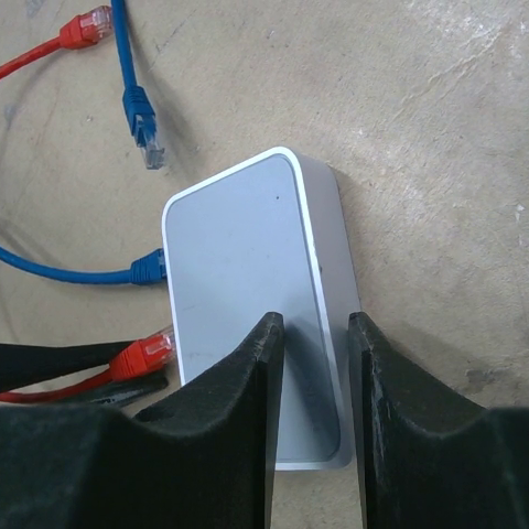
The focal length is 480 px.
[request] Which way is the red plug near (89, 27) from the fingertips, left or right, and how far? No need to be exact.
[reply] Roughly 12 cm to the left for the red plug near (89, 27).
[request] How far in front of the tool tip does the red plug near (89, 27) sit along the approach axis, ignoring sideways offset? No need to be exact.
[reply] Around 18 cm to go.
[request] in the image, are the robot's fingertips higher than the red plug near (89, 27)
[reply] No.
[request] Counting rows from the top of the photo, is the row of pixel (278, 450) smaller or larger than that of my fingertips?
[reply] The row number is larger for pixel (278, 450).
